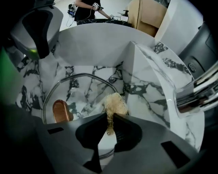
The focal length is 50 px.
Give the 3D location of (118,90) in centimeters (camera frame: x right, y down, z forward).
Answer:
(3.0, 1.1, 18.8)

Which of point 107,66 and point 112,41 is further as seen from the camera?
point 107,66

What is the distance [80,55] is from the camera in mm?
173

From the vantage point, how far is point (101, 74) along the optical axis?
0.211 meters

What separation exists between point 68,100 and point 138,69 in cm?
22.7

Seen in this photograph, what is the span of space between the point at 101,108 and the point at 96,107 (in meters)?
0.019

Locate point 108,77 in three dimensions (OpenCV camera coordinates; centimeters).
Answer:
(-0.7, -4.4, 20.9)

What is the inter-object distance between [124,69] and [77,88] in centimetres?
19.4

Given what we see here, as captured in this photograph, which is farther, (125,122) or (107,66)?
(107,66)

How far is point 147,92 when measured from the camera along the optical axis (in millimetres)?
78

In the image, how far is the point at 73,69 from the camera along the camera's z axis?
204 millimetres

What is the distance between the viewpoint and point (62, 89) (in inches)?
6.13

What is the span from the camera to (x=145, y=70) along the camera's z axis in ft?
0.270

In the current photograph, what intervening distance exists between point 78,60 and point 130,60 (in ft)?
0.702

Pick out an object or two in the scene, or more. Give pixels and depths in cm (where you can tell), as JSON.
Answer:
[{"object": "scrubber", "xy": [115, 103], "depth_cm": 12.1}, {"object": "faucet", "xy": [196, 92]}]

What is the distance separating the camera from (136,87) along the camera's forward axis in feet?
0.382

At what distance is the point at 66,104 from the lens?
0.267 feet

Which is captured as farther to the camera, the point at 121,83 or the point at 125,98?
the point at 121,83
